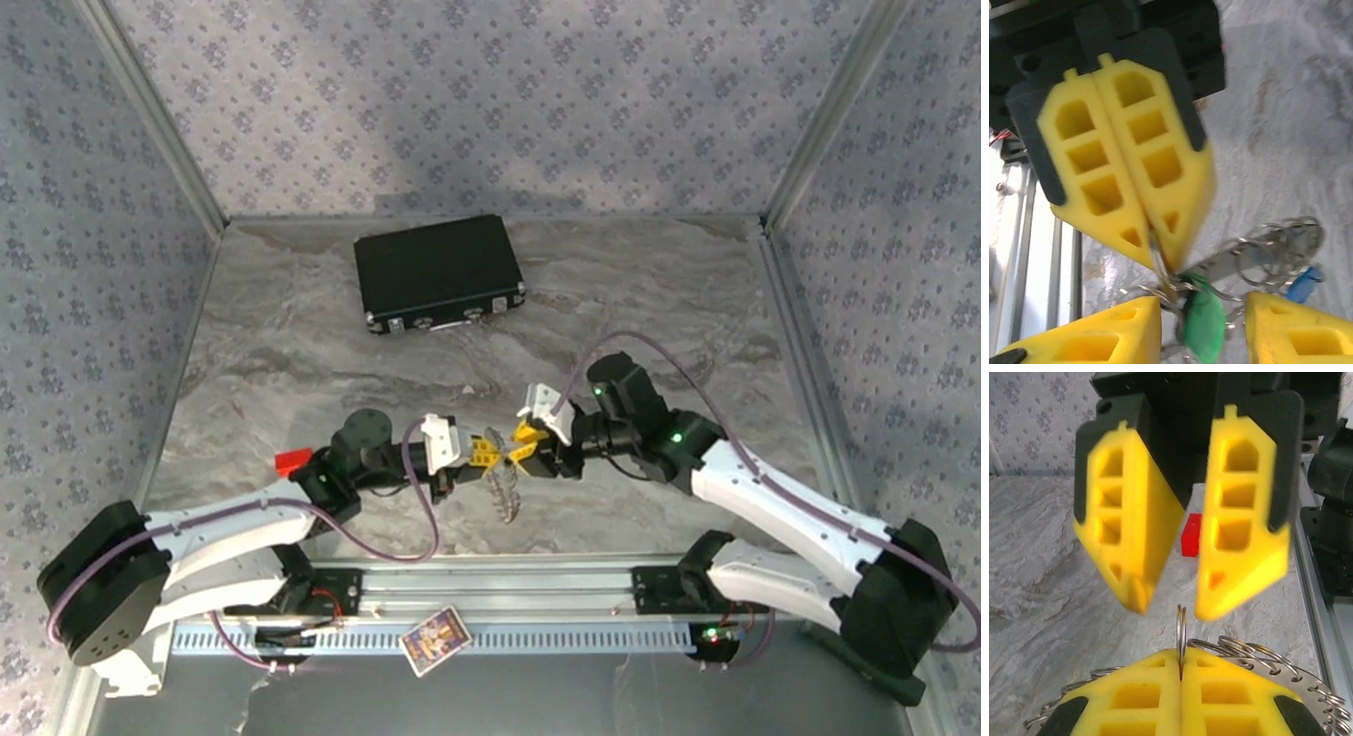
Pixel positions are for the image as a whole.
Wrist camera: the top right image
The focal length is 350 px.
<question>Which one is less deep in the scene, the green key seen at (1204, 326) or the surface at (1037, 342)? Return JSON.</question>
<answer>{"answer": "surface at (1037, 342)"}</answer>
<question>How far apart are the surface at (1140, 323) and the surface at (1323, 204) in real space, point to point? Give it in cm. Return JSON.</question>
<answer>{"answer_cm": 25.0}</answer>
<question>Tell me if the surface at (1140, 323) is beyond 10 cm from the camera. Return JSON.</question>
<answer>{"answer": false}</answer>
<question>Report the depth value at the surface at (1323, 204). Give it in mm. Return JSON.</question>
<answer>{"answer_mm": 285}</answer>
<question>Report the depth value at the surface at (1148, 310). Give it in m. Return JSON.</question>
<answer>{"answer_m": 0.082}</answer>
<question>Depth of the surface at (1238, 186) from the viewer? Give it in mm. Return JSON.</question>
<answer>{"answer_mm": 311}</answer>
